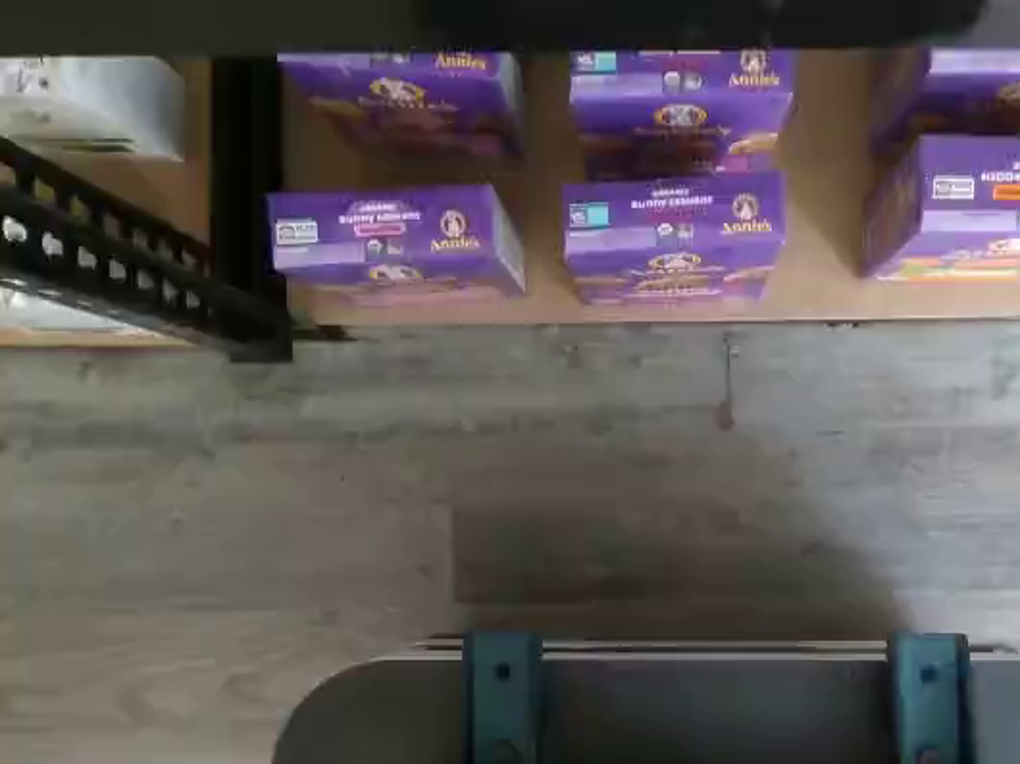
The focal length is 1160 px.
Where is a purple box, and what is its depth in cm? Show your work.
Position in the image: (676, 237)
Edges: (562, 242), (785, 232)
Apparent size = sqrt((785 - 562)^2 + (242 - 232)^2) = 223 px
True size: about 13.9 cm
Distance from the camera = focal length * true size / apparent size = 1160 * 13.9 / 223 = 72.3 cm
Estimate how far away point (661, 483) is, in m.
0.99
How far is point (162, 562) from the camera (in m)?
1.01
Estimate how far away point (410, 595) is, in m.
1.00
